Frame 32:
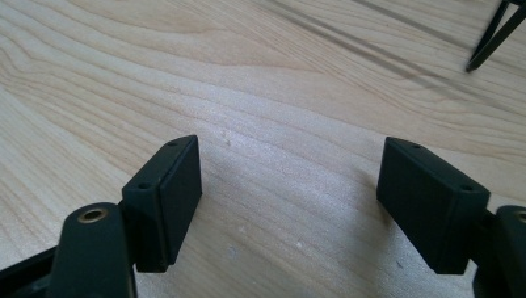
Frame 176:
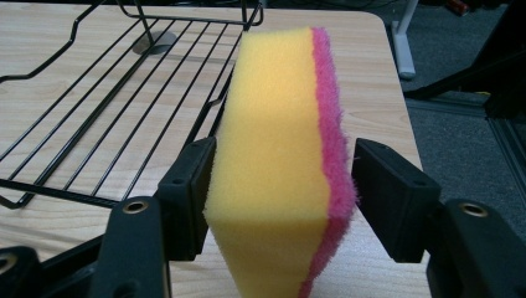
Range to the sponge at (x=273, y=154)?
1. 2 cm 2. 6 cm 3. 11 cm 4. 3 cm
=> 2. 6 cm
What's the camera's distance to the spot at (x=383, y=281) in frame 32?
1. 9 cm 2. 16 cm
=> 1. 9 cm
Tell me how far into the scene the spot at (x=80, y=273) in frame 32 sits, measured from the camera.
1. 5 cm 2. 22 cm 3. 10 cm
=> 1. 5 cm
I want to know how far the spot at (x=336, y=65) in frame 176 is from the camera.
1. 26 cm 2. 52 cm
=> 1. 26 cm
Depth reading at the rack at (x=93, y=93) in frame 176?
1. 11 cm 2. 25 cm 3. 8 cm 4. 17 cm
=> 2. 25 cm
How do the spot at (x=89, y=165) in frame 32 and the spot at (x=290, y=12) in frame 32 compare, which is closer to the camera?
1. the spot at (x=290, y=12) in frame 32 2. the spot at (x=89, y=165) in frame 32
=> 2. the spot at (x=89, y=165) in frame 32
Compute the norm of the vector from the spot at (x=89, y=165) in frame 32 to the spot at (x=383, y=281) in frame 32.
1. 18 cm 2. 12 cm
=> 2. 12 cm
